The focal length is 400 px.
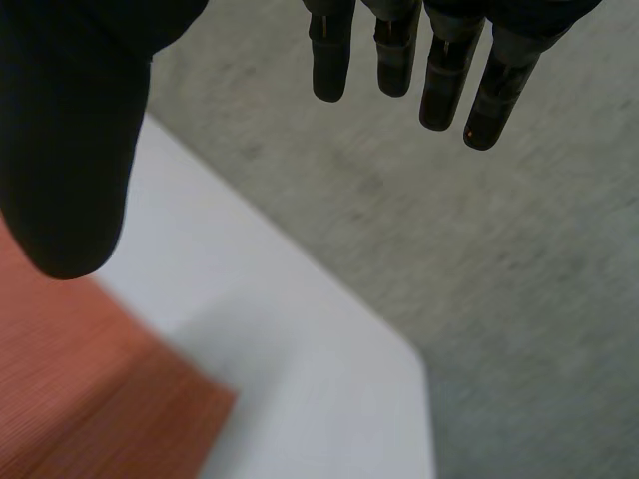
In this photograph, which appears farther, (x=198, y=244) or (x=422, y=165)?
(x=422, y=165)

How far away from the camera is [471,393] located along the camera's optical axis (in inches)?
26.51

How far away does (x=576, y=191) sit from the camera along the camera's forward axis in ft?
1.849

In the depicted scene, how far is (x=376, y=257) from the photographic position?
0.648 meters

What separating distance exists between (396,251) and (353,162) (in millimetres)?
160

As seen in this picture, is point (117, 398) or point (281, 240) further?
point (281, 240)

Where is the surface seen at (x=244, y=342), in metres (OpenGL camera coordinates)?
(-0.068, -0.101, -0.374)

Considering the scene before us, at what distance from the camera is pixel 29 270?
0.277 m

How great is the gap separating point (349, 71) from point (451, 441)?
2.159 ft

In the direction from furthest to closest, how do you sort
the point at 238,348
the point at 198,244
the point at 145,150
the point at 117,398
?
the point at 145,150
the point at 198,244
the point at 238,348
the point at 117,398

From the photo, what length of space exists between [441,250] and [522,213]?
13.0 centimetres

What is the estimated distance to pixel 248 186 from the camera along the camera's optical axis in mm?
661

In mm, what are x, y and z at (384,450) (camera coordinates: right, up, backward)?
(70, -219, -399)

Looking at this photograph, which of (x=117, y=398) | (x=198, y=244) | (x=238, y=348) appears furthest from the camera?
(x=198, y=244)

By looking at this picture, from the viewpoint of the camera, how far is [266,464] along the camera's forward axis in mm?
285

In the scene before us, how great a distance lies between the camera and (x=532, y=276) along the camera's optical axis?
60.5 centimetres

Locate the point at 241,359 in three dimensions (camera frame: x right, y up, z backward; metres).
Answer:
(-0.067, -0.111, -0.352)

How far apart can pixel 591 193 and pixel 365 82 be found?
364 mm

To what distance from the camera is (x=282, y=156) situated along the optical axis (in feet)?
2.094

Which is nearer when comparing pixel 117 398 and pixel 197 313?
pixel 117 398

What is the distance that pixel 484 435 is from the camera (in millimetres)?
688

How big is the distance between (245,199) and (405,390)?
38.8 cm

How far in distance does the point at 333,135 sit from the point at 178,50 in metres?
0.288
